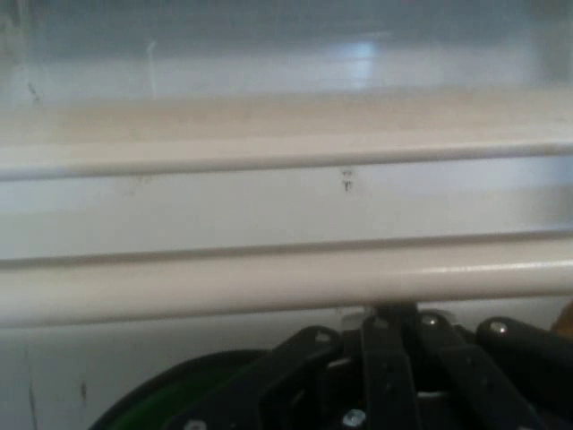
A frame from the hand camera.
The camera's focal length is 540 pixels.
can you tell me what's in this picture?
it's a blurry close-up of two pale horizontal bars in front of a whitish surface, with a black gripper and part of a round green thing with a dark rim at the bottom.
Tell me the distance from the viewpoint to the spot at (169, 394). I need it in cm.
21.7
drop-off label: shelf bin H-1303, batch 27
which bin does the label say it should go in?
it should go in bin H-1303.
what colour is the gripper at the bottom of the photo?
the gripper is black.
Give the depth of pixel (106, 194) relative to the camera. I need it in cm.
29.6
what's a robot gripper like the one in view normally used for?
grabbing and holding things
